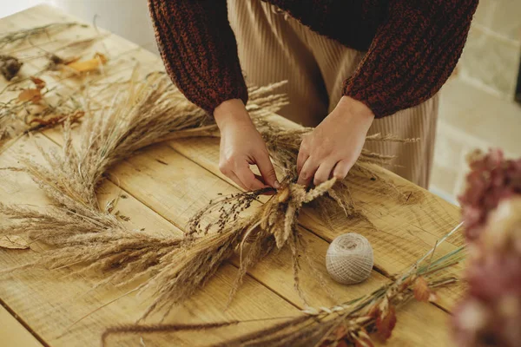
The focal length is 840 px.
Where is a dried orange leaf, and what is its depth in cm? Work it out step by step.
Pixel: (89, 63)
Endpoints: (70, 68), (106, 59)
Apparent span = √((106 - 70)² + (68 - 59)²) = 37 px
Physical span ≈ 7.7 cm
Depth = focal length · physical span / apparent span = 840 · 7.7 / 37 = 174.8 cm
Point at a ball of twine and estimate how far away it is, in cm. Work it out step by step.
Pixel: (349, 258)
Endpoints: (345, 284), (354, 233)
Apparent span = √((354 - 345)² + (284 - 233)²) = 52 px
Physical span ≈ 7.6 cm
Depth = focal length · physical span / apparent span = 840 · 7.6 / 52 = 122.8 cm
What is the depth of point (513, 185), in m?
0.856
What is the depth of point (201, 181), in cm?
148.0
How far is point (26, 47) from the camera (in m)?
1.851
